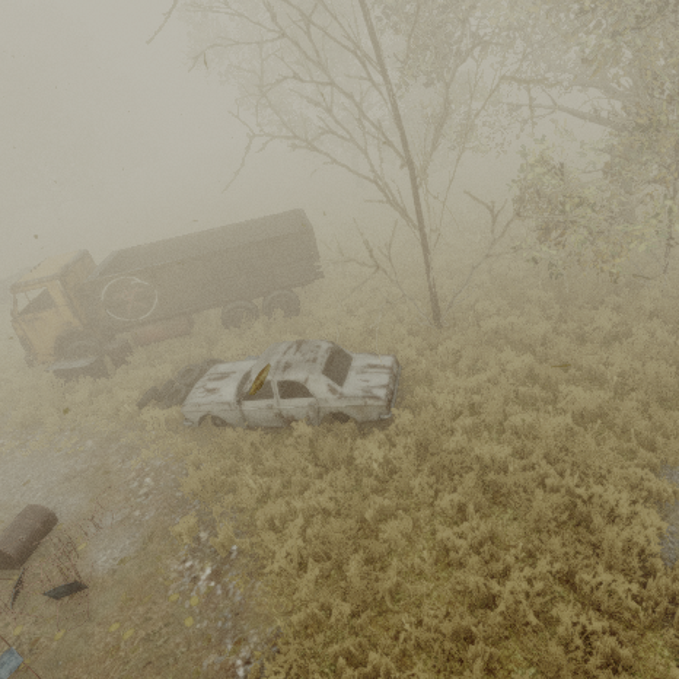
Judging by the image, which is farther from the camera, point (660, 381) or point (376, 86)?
point (376, 86)

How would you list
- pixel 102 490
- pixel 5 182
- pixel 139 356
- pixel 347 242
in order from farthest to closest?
pixel 5 182, pixel 347 242, pixel 139 356, pixel 102 490

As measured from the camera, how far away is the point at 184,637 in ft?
20.4

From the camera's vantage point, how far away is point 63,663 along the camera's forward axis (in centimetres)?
632

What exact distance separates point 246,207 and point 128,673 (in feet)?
82.4

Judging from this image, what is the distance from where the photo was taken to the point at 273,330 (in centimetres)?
1221

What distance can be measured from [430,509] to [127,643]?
14.3 feet

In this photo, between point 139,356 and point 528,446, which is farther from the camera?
point 139,356

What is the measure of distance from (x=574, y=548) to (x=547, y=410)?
3.13 m

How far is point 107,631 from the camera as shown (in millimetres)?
6562

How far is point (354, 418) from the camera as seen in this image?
9223 millimetres

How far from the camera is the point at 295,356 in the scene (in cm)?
923

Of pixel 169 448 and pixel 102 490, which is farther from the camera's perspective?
pixel 169 448

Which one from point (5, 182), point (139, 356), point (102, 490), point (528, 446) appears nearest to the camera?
point (528, 446)

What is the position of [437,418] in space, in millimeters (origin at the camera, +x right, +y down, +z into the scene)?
(1701, 1350, 7897)

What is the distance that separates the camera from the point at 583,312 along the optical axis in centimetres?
1032

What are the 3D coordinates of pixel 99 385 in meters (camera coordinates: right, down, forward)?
(-6.05, 1.15, 12.37)

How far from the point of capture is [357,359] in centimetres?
967

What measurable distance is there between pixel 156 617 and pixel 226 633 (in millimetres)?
1114

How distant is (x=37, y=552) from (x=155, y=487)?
1.92 m
